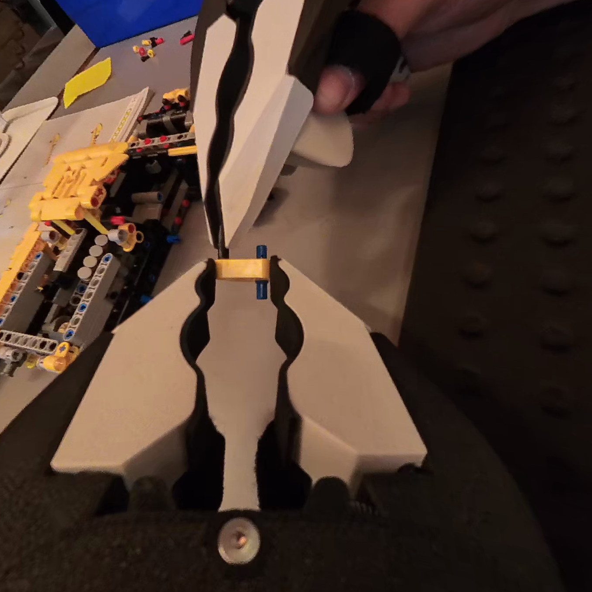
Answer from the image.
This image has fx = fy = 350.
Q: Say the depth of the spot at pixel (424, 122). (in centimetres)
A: 23 cm
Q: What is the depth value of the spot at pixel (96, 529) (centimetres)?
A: 5 cm
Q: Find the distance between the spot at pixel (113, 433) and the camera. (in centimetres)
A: 6 cm
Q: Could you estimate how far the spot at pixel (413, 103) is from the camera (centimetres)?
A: 24 cm
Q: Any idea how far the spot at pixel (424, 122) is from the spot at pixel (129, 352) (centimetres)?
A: 22 cm
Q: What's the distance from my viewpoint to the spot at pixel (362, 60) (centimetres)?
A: 13 cm
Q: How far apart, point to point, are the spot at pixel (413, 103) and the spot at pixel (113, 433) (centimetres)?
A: 26 cm
